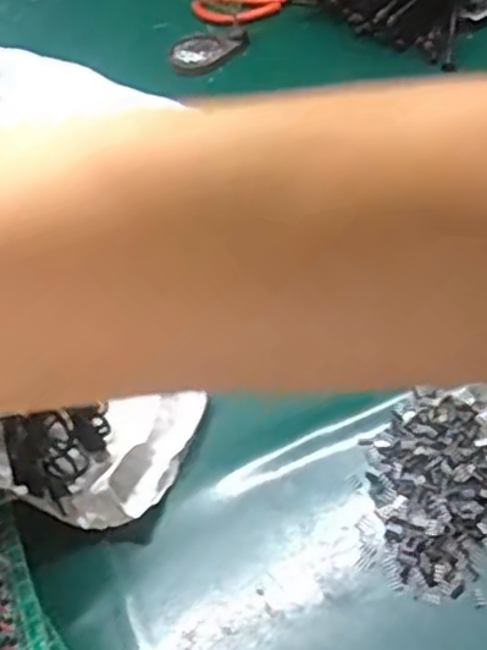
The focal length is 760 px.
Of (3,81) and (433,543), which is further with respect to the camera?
(3,81)

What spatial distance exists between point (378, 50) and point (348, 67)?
1.32 inches

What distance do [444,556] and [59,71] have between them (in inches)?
16.01

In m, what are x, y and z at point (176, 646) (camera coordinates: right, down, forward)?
(-0.039, 0.188, 0.460)

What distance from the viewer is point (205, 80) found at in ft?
2.51

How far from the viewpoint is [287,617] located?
45.9 centimetres

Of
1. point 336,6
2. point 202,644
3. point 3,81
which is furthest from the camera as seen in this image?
point 336,6

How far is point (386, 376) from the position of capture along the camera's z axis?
16.6cm

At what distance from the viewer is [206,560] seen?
494 millimetres

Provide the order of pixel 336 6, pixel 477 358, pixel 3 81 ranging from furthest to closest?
pixel 336 6 > pixel 3 81 > pixel 477 358

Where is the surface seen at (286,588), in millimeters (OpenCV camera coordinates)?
(26, 159, 469)

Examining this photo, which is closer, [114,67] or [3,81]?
[3,81]

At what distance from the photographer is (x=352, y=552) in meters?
0.47

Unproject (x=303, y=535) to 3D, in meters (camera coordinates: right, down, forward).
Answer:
(0.038, 0.133, 0.489)

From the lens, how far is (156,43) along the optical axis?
0.79 meters

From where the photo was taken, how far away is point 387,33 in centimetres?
71.7

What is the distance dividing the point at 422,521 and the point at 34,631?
0.23 meters

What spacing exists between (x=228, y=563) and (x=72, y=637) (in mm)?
102

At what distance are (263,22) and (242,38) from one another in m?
0.03

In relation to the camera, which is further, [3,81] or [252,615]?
[3,81]

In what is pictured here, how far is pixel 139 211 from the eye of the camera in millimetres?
110

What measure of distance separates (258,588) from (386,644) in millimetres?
82

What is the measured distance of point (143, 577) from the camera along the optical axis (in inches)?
19.44
